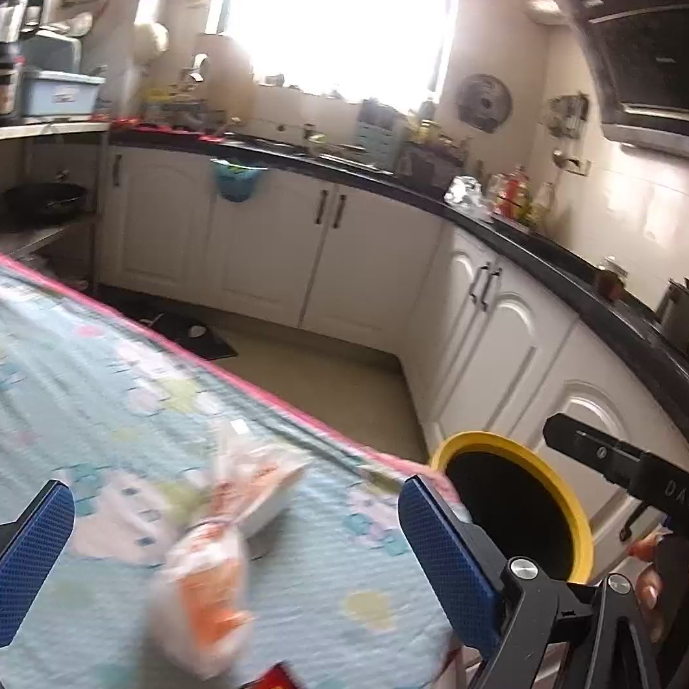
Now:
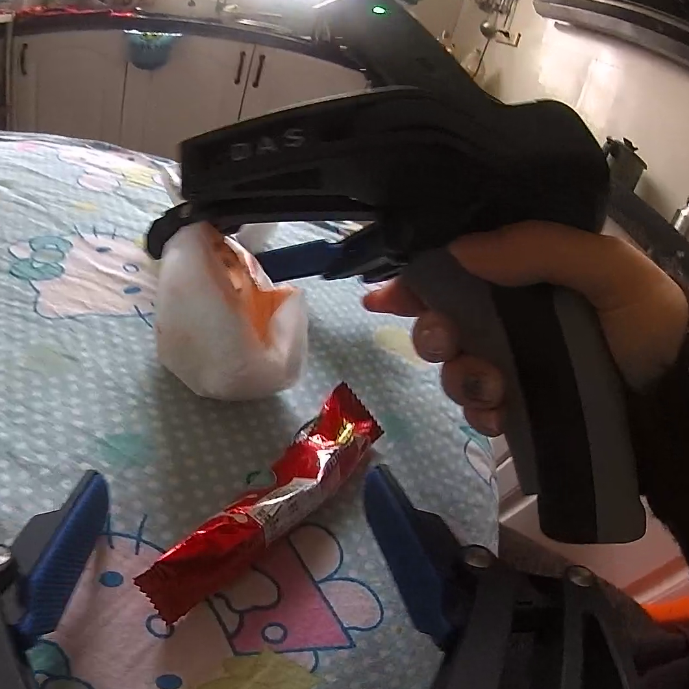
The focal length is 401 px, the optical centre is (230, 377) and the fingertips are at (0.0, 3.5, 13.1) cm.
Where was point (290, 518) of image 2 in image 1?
out of view
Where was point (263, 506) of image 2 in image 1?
out of view
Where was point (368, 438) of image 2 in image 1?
out of view
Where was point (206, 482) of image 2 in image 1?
out of view
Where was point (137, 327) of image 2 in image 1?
[143, 578]
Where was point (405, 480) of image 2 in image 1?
out of view
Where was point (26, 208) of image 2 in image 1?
[74, 426]
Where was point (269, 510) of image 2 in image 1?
out of view
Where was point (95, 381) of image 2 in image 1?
[102, 620]
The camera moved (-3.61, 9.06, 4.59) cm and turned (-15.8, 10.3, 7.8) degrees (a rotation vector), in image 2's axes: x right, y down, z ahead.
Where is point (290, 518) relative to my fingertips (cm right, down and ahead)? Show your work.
In image 1: out of view, so can't triangulate
Depth ≈ 11.9 cm
Right of the camera ≈ 1.9 cm
Down from the camera ≈ 4.4 cm
From the fingertips = (right, down, depth) - fingertips = (1.9, 4.4, 11.9) - (0.0, 3.5, 13.1) = (1.9, 0.9, -1.2) cm
Would closing now pinch that exact spot? yes
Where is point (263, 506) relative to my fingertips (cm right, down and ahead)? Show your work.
In image 1: out of view, so can't triangulate
Depth ≈ 11.2 cm
Right of the camera ≈ 1.0 cm
Down from the camera ≈ 3.8 cm
From the fingertips = (right, down, depth) - fingertips = (1.0, 3.8, 11.2) - (0.0, 3.5, 13.1) = (1.0, 0.3, -1.9) cm
Would closing now pinch that exact spot? yes
